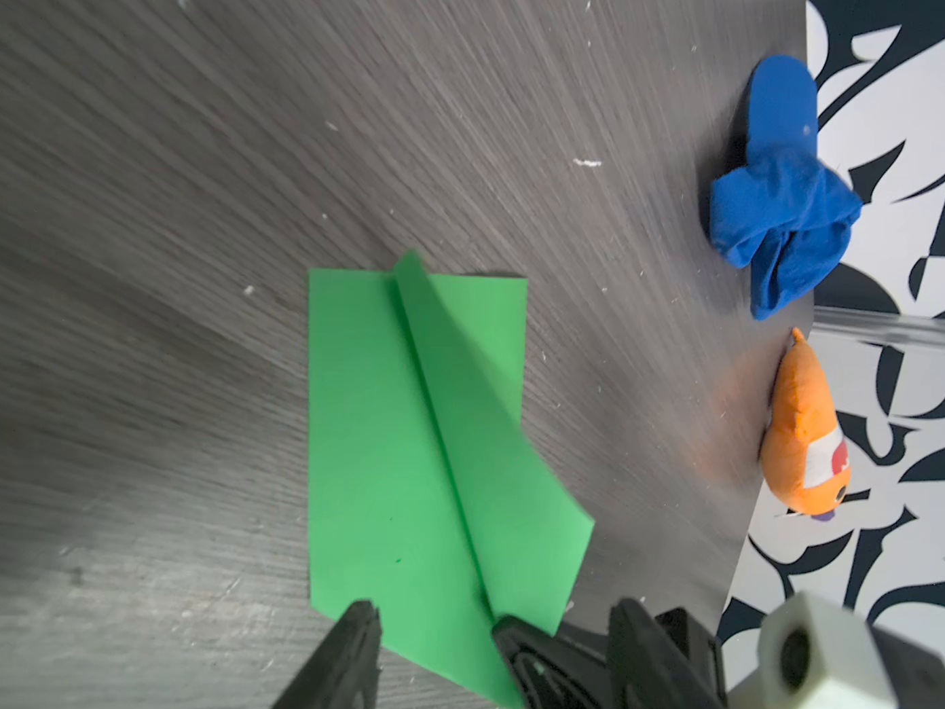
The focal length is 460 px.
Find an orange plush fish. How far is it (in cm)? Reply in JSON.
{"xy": [806, 449], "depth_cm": 57.0}
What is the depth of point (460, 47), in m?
0.148
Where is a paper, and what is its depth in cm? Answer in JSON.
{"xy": [394, 545], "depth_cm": 16.9}
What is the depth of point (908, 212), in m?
0.580
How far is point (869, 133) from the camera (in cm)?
51.6
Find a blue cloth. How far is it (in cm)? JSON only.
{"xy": [783, 208], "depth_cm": 28.5}
